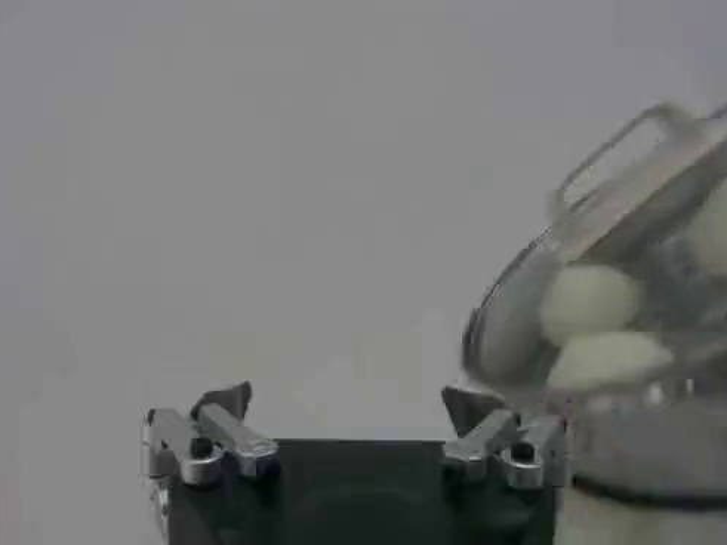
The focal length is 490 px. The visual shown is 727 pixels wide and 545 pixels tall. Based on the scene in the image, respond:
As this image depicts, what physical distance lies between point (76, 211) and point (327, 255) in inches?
10.65

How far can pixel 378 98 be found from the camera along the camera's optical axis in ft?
1.728

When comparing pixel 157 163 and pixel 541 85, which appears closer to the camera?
pixel 157 163

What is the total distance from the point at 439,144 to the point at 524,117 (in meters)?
0.099

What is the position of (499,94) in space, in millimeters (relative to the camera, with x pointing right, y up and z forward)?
(146, 193, 541)

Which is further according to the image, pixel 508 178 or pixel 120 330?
pixel 508 178

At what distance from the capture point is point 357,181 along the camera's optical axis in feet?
1.731

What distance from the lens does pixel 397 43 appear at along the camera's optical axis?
0.528 m

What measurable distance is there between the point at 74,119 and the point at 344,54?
0.293 meters

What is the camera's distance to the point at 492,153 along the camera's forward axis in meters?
0.544

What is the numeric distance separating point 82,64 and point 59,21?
5.2 centimetres

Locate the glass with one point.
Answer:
(624, 317)

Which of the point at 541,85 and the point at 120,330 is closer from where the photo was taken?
the point at 120,330

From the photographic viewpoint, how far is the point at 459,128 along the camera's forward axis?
53.8cm

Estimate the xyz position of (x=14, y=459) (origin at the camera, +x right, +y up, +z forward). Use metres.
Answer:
(-0.373, -0.200, 0.489)

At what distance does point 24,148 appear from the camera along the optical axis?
1.584ft

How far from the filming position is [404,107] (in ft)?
1.741

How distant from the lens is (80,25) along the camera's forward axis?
490 mm
